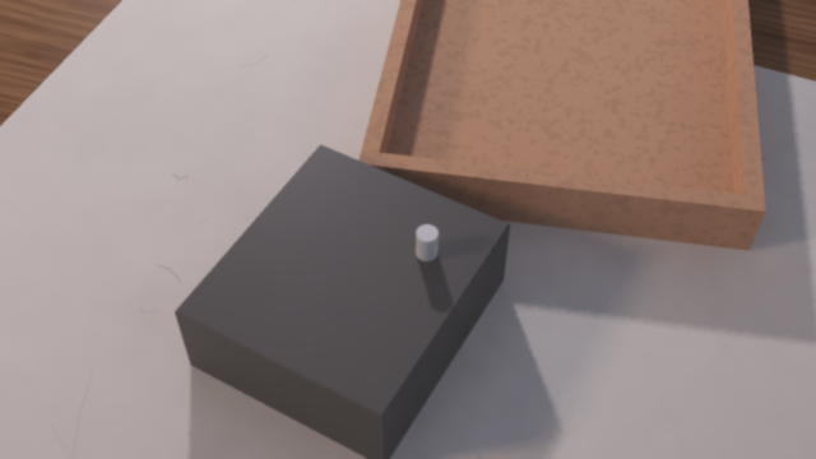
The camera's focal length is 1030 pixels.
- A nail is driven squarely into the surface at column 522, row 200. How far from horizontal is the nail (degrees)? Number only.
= 0
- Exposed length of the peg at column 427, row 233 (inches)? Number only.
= 0.3
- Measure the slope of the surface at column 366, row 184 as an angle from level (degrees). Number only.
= 0
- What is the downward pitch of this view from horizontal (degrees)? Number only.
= 50
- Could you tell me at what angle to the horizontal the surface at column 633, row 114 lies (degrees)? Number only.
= 0
